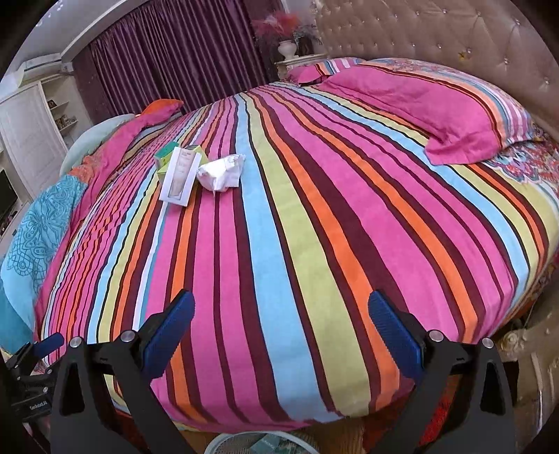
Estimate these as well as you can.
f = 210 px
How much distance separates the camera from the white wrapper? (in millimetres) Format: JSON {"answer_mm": 265}
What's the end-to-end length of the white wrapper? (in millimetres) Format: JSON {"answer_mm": 67}
